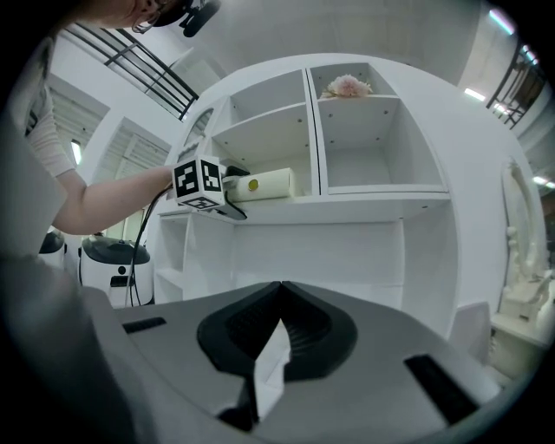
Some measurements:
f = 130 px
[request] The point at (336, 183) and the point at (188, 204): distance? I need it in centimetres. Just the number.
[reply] 48.8
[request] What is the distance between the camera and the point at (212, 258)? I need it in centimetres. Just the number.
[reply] 46.6
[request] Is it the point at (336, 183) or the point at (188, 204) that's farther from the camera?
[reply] point at (336, 183)
